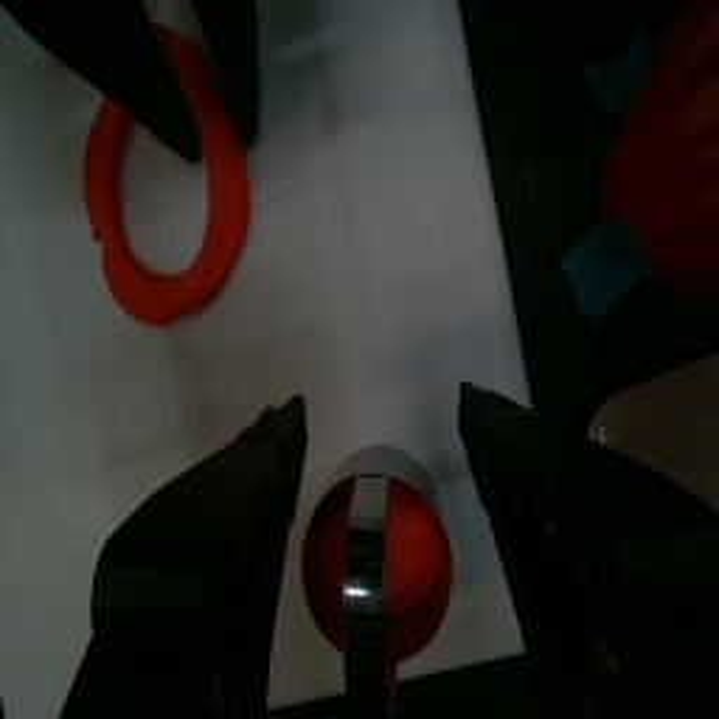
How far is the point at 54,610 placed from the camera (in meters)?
0.22

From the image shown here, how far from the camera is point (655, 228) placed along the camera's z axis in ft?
0.46

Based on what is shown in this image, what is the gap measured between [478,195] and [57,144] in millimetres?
199

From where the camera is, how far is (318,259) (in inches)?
7.71

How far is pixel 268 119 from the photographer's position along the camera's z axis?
7.74 inches

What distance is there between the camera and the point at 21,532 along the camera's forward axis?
218 mm

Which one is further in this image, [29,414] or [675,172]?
[29,414]

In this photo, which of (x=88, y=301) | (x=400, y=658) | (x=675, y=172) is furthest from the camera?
(x=88, y=301)

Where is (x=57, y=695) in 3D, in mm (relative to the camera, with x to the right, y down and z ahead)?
(-150, 126, 218)

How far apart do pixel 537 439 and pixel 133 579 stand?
0.09 metres

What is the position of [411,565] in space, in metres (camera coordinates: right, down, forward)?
(0.023, 0.065, 0.186)

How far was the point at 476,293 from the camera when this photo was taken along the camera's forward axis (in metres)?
0.19

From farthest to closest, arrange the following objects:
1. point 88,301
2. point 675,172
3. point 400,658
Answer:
point 88,301 > point 400,658 > point 675,172

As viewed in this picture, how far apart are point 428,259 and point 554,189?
0.188ft

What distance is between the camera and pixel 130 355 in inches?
8.19

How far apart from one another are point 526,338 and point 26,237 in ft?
0.78

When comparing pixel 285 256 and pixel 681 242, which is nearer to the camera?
pixel 681 242

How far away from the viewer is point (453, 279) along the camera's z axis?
18.9cm

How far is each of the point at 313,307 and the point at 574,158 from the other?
12.1 cm

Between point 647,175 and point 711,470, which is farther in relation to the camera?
point 711,470

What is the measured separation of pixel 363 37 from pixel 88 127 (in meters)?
0.13

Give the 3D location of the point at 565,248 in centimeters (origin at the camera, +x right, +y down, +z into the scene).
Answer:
(8.8, -3.5, 18.5)

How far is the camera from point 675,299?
18.2 cm
